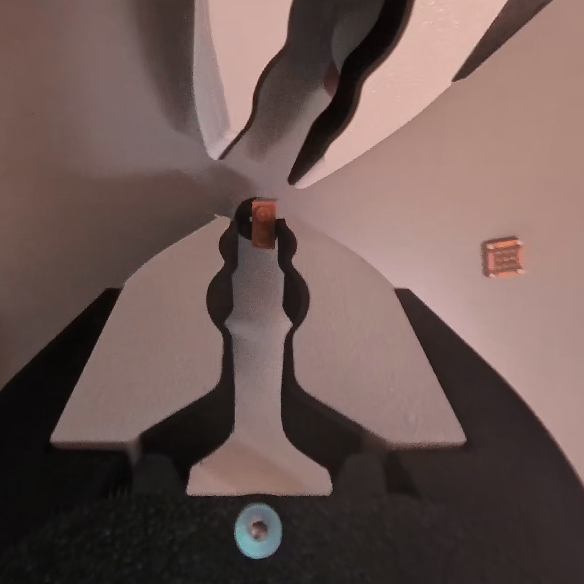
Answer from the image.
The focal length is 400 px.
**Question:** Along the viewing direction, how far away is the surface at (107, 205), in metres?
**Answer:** About 0.158 metres

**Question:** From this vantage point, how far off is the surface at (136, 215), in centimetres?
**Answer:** About 16.1 centimetres

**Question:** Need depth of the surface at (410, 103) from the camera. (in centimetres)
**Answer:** About 11.3 centimetres

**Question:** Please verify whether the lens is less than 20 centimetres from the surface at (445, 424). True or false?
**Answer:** True

